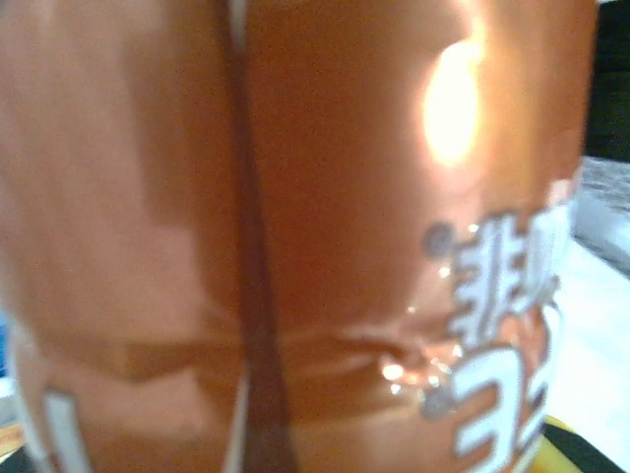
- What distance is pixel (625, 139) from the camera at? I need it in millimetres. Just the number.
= 106
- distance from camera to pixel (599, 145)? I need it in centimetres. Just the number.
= 11.0
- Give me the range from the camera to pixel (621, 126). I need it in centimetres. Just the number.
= 10.6
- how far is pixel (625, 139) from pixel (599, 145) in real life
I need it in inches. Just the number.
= 0.2
